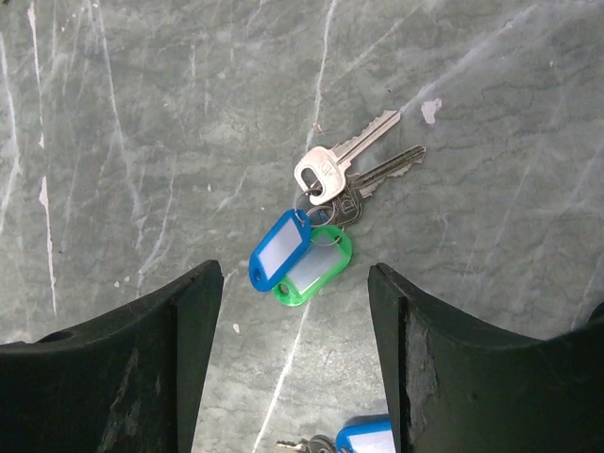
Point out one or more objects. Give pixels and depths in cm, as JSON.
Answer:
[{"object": "green tag", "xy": [316, 267], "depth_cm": 17.1}, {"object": "blue tag", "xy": [279, 250], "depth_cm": 17.1}]

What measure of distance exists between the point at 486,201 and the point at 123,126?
20.2 cm

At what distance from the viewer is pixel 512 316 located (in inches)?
5.49

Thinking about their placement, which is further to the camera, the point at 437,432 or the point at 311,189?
the point at 311,189

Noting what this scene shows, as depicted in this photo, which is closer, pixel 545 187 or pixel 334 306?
pixel 545 187

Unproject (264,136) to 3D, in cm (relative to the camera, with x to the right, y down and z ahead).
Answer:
(-2.1, -4.2, 17.9)

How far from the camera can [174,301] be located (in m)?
0.101

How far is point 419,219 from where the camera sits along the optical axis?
5.97 inches

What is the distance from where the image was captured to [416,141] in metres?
0.149

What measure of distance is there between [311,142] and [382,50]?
0.158 feet

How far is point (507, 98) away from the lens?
134 millimetres

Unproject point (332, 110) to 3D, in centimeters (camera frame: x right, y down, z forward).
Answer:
(1.0, -5.0, 16.3)

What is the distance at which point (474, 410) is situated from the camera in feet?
0.198

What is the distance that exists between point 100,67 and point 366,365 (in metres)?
0.229

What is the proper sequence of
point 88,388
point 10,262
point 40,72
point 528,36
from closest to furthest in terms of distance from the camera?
point 88,388 < point 528,36 < point 40,72 < point 10,262

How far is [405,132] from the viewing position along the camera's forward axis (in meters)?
0.151

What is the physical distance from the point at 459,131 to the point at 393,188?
0.033 m

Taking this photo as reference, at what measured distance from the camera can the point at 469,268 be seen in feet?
0.475
